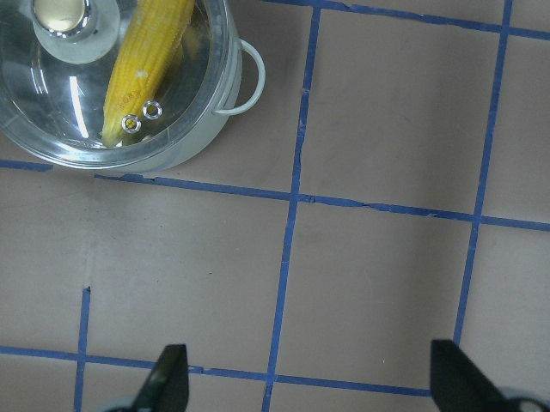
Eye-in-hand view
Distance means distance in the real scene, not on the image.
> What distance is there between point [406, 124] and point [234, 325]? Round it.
Around 33 centimetres
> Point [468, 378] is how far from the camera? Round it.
Around 12 centimetres
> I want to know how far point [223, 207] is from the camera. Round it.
Around 50 centimetres
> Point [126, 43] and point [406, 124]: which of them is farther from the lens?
Point [406, 124]
